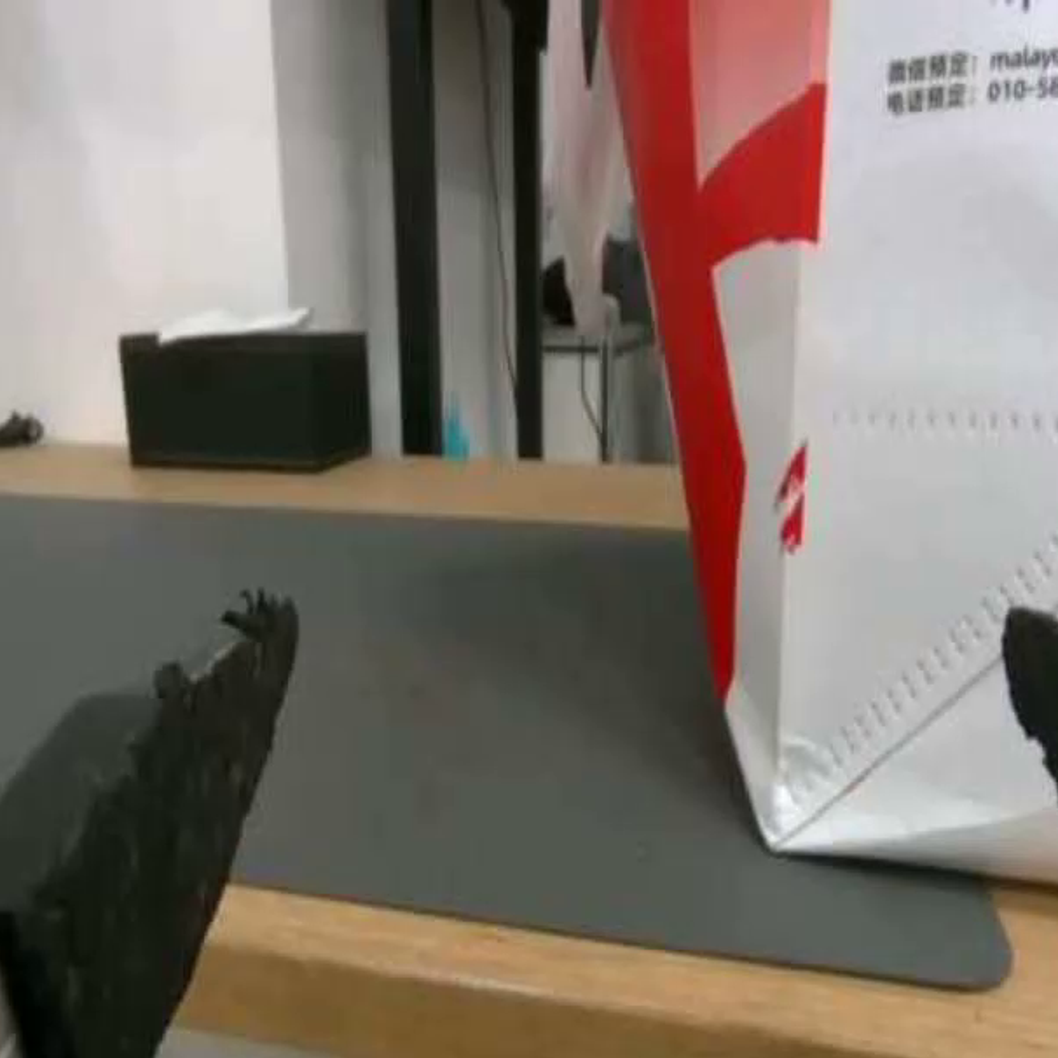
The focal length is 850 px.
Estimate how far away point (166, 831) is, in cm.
9.1
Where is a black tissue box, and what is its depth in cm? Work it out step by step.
Location: (264, 398)
Endpoints: (126, 401), (367, 401)
Size in pixels = 367 - 126 = 241 px
Real size ≈ 22.4 cm
Depth = focal length * real size / size in pixels = 850 * 22.4 / 241 = 79.0 cm
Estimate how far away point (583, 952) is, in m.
0.25
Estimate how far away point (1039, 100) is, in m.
0.21
